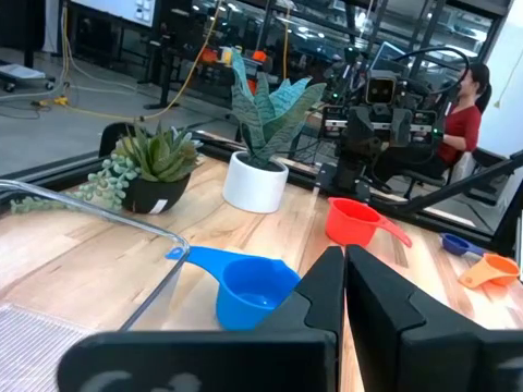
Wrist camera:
Lateral offset, tool tip to the blue cup at [257, 281]? Roughly is fine. Use a full sentence. Lining my fingers up with the blue cup at [257, 281] takes a sideways move of 6 cm to the left.
For the red measuring cup at [354, 221], what's the left/right correction for the gripper? Roughly is fine. Use a full sentence. Measured left/right from the fingertips, the red measuring cup at [354, 221] sits 6 cm to the right.
Estimate how far from the lens the blue cup at [257, 281] is. Roughly is fine. Use a full sentence. Measured from the camera, the blue cup at [257, 281] is 36 cm away.
how far in front of the tool tip is the red measuring cup at [354, 221], along the approach
Roughly is fine. Use a full sentence. Depth-wise, along the approach, the red measuring cup at [354, 221] lies in front of the fingers by 40 cm.
vertical gripper-frame offset to the blue cup at [257, 281]? Roughly is fine. Use a full sentence. In end-effector coordinates, the vertical delta from the gripper's pointing axis to the blue cup at [257, 281] is 15 cm down.
